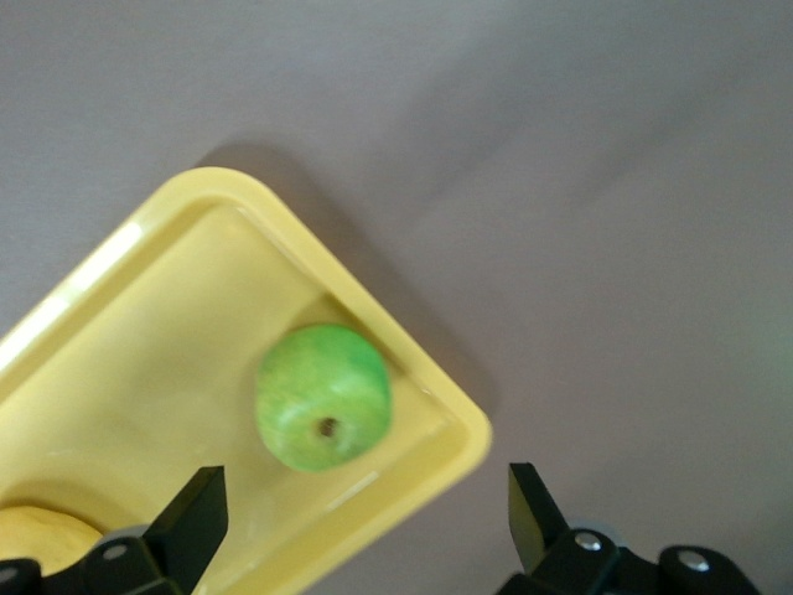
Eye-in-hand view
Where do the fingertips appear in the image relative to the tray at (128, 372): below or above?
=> Below.
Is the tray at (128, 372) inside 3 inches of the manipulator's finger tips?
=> No.
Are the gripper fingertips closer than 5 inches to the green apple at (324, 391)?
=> Yes.
